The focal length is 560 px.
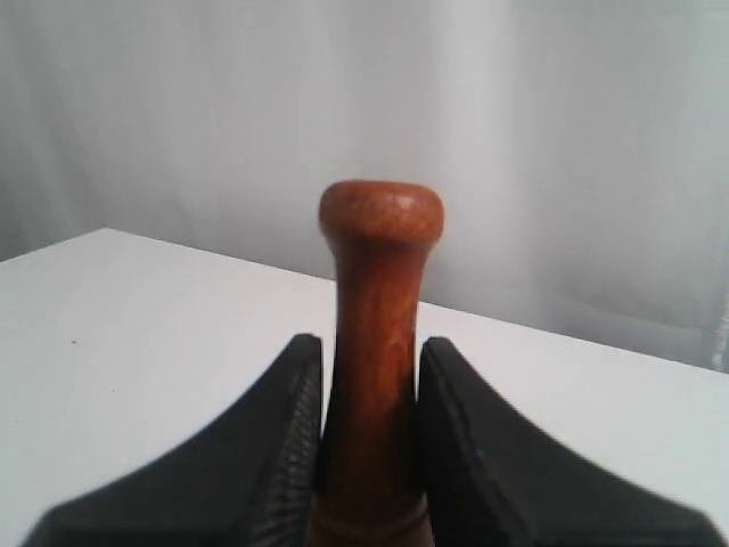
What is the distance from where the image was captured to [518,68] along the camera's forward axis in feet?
1.583

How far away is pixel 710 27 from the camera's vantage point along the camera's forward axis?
1.318 feet

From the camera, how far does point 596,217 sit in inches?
19.87

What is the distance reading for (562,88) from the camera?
1.551 feet

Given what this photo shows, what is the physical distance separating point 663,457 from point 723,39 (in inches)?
11.53

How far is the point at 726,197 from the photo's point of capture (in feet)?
1.459

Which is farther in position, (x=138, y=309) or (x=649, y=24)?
(x=138, y=309)

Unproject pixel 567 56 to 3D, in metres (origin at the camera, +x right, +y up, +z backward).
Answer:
(0.166, 0.158, -0.459)

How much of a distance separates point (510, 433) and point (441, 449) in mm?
19

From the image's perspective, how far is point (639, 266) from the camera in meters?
0.501

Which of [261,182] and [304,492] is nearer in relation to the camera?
[304,492]

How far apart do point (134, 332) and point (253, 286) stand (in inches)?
4.48

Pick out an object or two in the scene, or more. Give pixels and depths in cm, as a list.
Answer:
- dark brown pestle (378,275): 10.8 cm

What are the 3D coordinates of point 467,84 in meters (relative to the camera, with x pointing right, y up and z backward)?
(0.095, 0.150, -0.510)

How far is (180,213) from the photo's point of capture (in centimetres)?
78.3

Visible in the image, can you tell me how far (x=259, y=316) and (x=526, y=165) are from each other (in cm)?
27.8

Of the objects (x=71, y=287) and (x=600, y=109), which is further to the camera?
(x=71, y=287)

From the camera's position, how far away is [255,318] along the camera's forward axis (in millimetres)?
489
